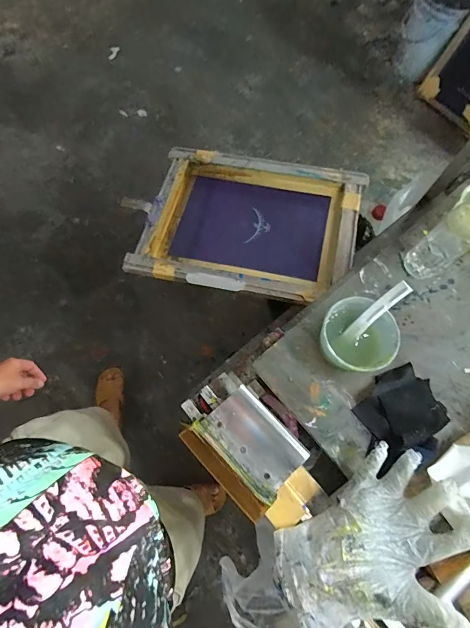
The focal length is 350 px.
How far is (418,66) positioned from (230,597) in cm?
246.2

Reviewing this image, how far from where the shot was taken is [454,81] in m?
1.828

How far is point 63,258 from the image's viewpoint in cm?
163.4

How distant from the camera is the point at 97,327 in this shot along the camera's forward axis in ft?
4.972

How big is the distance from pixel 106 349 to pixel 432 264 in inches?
49.71

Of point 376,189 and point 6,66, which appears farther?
point 6,66

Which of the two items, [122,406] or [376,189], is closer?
[122,406]

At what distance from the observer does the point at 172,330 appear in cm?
151.3

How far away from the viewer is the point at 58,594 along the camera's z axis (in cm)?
25.2

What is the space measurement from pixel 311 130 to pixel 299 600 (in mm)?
2020

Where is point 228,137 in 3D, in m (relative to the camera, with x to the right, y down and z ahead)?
(-0.034, -0.945, 1.884)

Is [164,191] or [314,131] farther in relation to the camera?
[314,131]

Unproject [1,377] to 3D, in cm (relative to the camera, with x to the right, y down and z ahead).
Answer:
(-40.3, 11.0, 60.8)

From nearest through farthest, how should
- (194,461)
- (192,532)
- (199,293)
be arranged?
(192,532), (194,461), (199,293)

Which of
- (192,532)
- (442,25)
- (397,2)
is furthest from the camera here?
(397,2)

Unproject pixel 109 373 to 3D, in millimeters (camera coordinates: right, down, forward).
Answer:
(-488, 233, 1364)

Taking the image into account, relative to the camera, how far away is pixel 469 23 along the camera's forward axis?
1.703 metres

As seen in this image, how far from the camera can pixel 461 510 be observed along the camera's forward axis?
0.470m

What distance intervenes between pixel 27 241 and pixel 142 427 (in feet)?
3.666

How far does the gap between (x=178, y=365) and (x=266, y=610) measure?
907 mm

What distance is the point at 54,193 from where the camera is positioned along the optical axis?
1656 mm

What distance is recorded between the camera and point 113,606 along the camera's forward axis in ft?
0.910

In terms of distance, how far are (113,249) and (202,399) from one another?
1.240 metres
